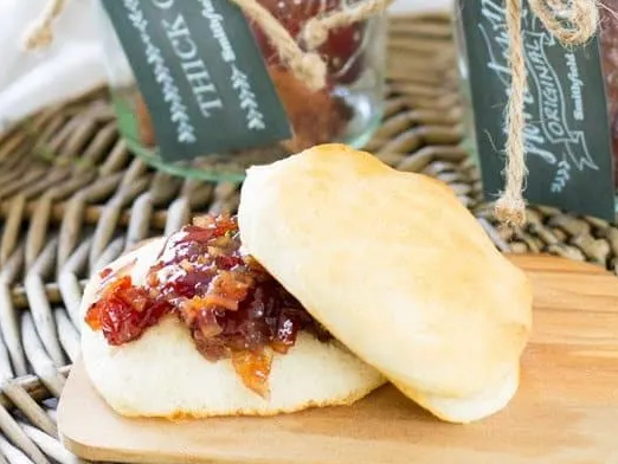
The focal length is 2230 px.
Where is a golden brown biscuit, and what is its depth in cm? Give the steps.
Position in the image: (393, 275)
Opposite edges: (252, 167), (519, 379)
Apparent size = √((519 - 252)² + (379 - 167)²) = 341 px
True size ≈ 9.1 cm
Depth = focal length × true size / apparent size = 2230 × 9.1 / 341 = 59.5 cm
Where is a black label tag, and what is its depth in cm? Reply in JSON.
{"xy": [186, 50], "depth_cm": 69.3}
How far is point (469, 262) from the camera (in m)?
0.602
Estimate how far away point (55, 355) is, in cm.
65.3
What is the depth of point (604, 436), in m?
0.592
